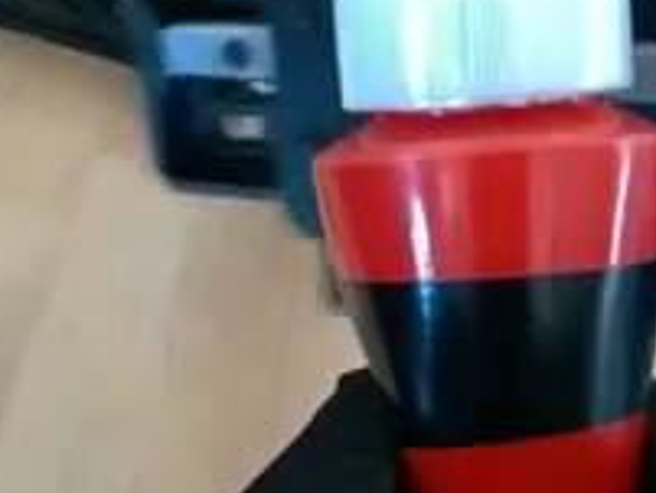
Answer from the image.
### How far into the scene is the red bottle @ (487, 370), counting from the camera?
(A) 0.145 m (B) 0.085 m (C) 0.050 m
B

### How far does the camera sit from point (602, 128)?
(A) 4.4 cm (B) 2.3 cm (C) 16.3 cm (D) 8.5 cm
D

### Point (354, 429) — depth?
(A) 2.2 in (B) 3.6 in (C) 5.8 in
B

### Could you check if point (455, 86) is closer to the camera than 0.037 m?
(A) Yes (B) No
B

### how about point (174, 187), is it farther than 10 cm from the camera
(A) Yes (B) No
A

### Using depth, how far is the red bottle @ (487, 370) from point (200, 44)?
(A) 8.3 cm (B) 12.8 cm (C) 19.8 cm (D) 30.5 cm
B

